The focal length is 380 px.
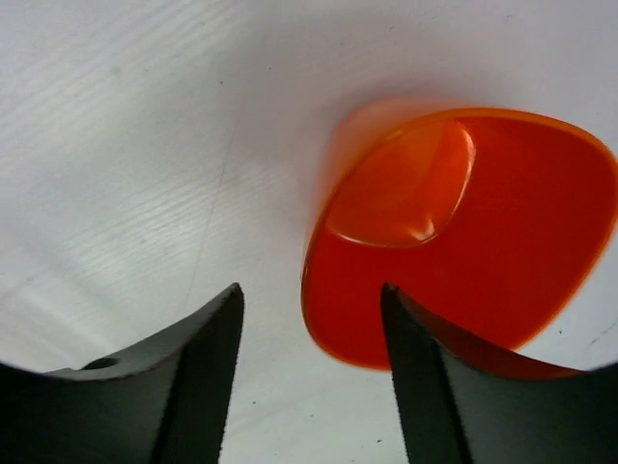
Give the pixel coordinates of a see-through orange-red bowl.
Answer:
(463, 232)

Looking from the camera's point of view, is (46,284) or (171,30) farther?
(46,284)

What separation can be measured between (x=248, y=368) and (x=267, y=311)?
53mm

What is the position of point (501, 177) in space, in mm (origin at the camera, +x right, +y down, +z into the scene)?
(87, -28, 177)

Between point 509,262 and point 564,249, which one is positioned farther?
point 509,262

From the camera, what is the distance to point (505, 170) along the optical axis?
17.3cm

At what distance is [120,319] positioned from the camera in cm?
21.9

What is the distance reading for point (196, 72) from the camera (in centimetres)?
15.4

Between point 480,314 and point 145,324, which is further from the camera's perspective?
point 145,324

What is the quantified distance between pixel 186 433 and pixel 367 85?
0.483 feet

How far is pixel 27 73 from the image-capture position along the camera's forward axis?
0.146 m

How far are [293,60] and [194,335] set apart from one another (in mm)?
119

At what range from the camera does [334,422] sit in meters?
0.305

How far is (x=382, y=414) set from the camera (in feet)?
1.013

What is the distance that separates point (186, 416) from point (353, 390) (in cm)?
22.3

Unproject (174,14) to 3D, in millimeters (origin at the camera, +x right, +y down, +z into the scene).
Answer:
(-54, -85, 143)

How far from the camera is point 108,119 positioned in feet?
0.522

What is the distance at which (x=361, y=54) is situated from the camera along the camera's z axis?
0.524 ft
